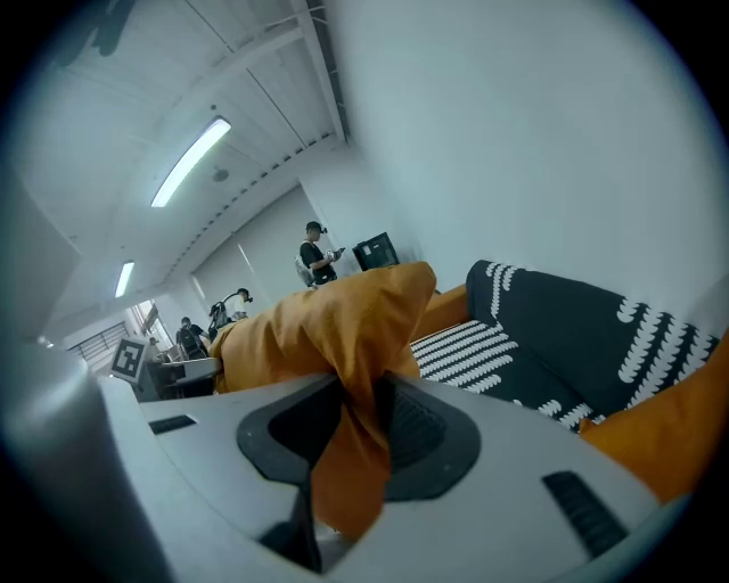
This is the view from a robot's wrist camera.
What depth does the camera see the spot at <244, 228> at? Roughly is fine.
About 275 cm
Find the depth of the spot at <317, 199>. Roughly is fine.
About 247 cm
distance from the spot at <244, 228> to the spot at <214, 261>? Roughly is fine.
About 107 cm
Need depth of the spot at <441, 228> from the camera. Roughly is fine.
About 119 cm
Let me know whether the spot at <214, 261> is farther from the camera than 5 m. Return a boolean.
False
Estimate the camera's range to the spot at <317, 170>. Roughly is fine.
About 231 cm
